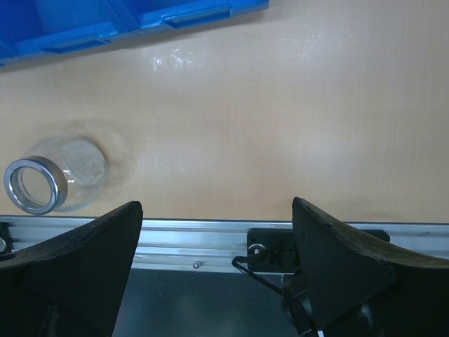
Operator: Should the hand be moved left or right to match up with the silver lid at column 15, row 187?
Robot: Left.
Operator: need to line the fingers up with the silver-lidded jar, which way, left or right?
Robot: Left.
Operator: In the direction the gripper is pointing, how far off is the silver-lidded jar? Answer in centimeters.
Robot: 11.6 cm.
